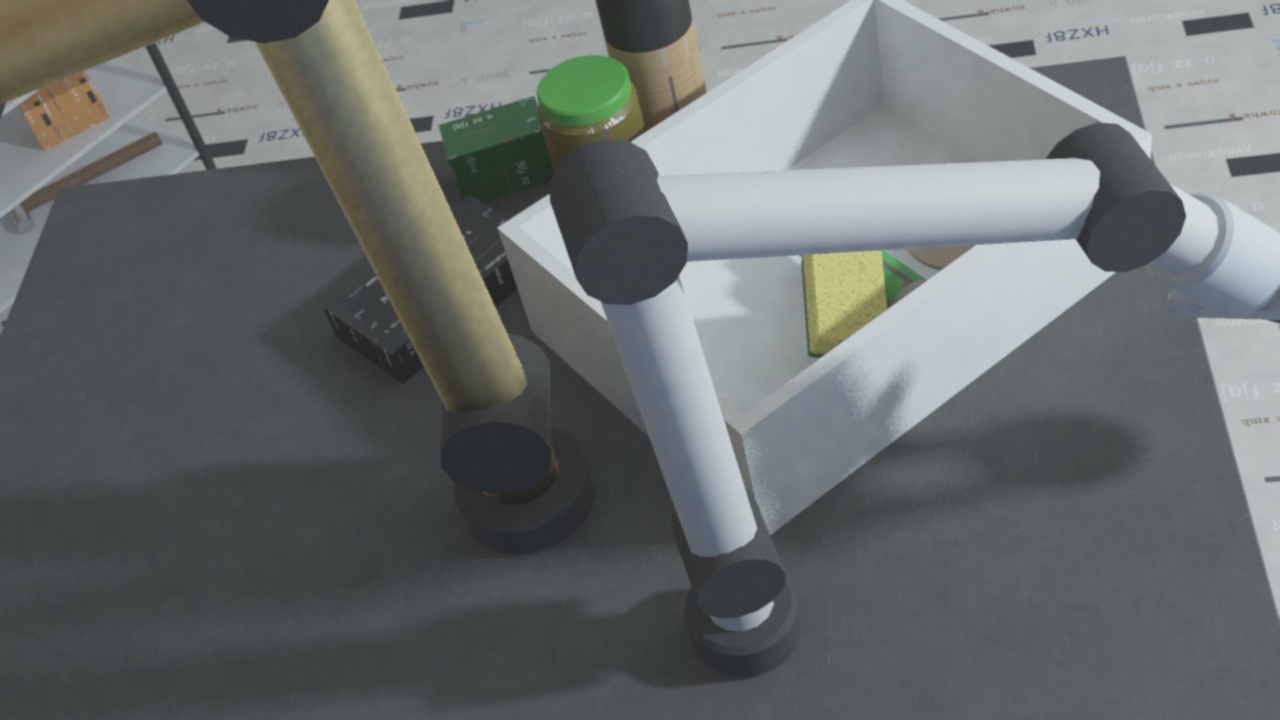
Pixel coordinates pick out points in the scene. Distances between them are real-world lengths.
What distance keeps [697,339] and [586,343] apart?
14.15 inches

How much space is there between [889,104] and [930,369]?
1.175 feet

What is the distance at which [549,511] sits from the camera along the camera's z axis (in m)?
1.197

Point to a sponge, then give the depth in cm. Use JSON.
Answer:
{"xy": [840, 297], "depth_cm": 122.2}

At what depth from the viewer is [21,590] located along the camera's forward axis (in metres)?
1.285

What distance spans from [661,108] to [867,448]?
1.204 feet

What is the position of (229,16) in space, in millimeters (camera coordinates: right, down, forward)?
(-217, -182, 871)

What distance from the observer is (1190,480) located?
115.6cm

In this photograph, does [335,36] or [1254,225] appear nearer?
[335,36]

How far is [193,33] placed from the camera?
3302mm

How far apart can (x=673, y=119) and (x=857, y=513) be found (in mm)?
364

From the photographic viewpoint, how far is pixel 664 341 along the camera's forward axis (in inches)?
35.03

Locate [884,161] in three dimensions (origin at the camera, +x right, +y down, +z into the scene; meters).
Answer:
(0.213, -0.173, 1.432)

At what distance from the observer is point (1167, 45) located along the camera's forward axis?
107.85 inches

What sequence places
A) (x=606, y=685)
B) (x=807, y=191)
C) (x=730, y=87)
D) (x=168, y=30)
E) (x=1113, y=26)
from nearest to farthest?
(x=807, y=191) → (x=168, y=30) → (x=606, y=685) → (x=730, y=87) → (x=1113, y=26)

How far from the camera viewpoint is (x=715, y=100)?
134.5 centimetres

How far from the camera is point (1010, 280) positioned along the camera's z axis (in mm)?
1210
